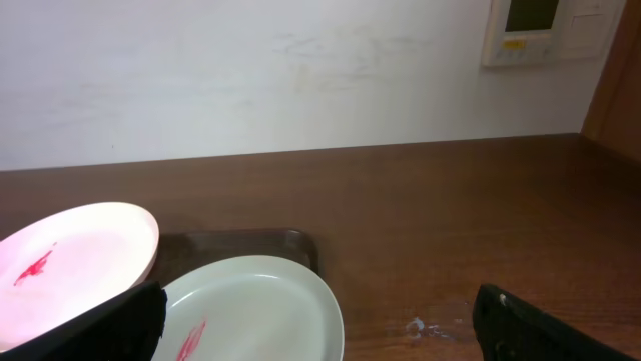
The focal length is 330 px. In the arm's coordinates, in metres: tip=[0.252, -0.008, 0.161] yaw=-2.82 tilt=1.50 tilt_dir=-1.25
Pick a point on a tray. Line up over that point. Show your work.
Tray: at (190, 250)
Going straight down, the gripper lands: below the picture
Error right in the picture ≈ -0.160 m
Error up in the picture ≈ 0.229 m
Picture right, in the arm's axes = (cos(yaw), sin(yaw)) = (cos(-2.82), sin(-2.82)) = (-0.949, -0.316)
Picture up, in the arm's axes = (-sin(yaw), cos(yaw)) = (0.316, -0.949)
Move = error right · picture right + error up · picture up = -0.160 · (-0.949, -0.316) + 0.229 · (0.316, -0.949) = (0.224, -0.167) m
Goal = tip + move = (0.252, -0.008) + (0.224, -0.167) = (0.476, -0.175) m
Length of the move = √(0.224² + (-0.167)²) = 0.279 m
Lined up already (within 0.02 m)? 0.279 ≥ 0.02, so no
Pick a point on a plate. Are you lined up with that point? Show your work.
Plate: at (254, 311)
Going straight down, the gripper lands: below the picture
Error right in the picture ≈ -0.068 m
Error up in the picture ≈ 0.140 m
Picture right, in the arm's axes = (cos(yaw), sin(yaw)) = (cos(-2.82), sin(-2.82)) = (-0.949, -0.316)
Picture up, in the arm's axes = (-sin(yaw), cos(yaw)) = (0.316, -0.949)
Move = error right · picture right + error up · picture up = -0.068 · (-0.949, -0.316) + 0.140 · (0.316, -0.949) = (0.109, -0.111) m
Goal = tip + move = (0.252, -0.008) + (0.109, -0.111) = (0.361, -0.119) m
Length of the move = √(0.109² + (-0.111)²) = 0.156 m
Lined up (within 0.02 m)? 0.156 ≥ 0.02, so no
